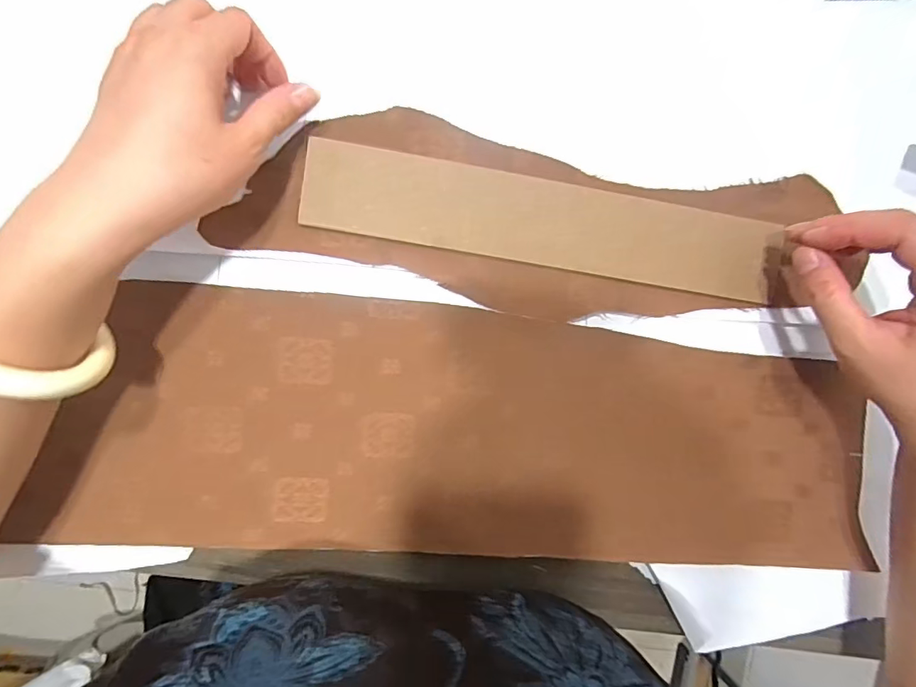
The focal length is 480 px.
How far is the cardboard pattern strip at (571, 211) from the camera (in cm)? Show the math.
Edges: (302, 180), (782, 264)
True span ≈ 31.5 cm
Apparent span = √((782 − 302)² + (264 − 180)²) = 487 px
Depth = focal length × true span ÷ apparent span = 480 × 31.5 ÷ 487 = 31.0 cm
